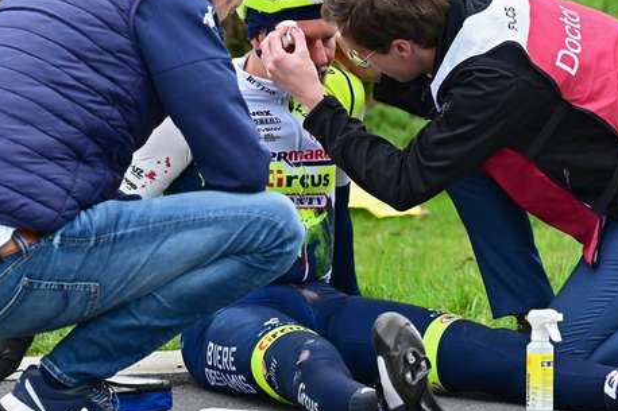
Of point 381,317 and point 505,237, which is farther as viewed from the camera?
point 505,237

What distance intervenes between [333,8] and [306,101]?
0.33 meters

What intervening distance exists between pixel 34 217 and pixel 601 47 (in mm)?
2091

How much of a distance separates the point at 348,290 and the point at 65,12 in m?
2.72

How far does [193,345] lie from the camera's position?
432 inches

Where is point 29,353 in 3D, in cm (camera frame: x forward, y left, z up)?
(1183, 81, -43)

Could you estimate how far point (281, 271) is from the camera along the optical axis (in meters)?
9.54

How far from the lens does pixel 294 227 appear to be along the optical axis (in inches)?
371

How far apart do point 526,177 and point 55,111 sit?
205 centimetres

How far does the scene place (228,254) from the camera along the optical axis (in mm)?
9295

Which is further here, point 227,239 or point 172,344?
point 172,344

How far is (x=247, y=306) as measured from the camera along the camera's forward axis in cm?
1086

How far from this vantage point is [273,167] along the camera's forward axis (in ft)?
36.5

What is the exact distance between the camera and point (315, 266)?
11316 mm

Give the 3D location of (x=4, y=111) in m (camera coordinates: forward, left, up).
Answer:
(8.91, 0.66, 0.21)

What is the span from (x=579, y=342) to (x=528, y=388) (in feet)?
1.11

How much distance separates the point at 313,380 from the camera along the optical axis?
32.7ft

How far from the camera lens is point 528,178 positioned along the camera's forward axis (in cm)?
1065

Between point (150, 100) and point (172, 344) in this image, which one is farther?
point (172, 344)

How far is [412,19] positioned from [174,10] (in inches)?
46.0

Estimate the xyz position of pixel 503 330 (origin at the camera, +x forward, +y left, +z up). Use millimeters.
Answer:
(10652, -508, -327)
